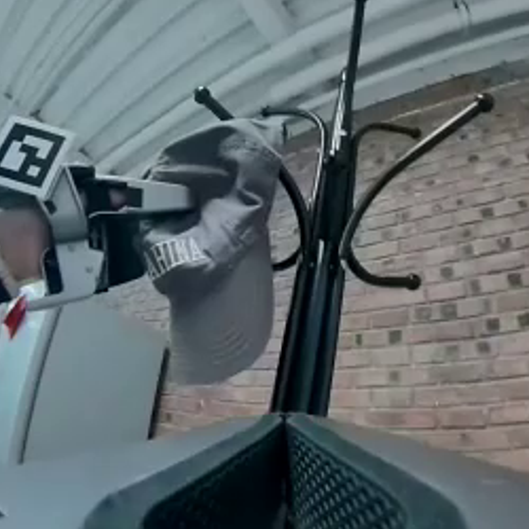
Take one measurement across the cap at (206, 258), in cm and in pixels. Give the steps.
Real size ≈ 24.8 cm
Edges: (200, 384), (214, 126)
Size in the image = √((214 - 200)² + (384 - 126)²) = 258 px
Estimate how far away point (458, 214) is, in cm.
96.1
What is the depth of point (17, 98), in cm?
178.1
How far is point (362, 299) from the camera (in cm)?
100.9
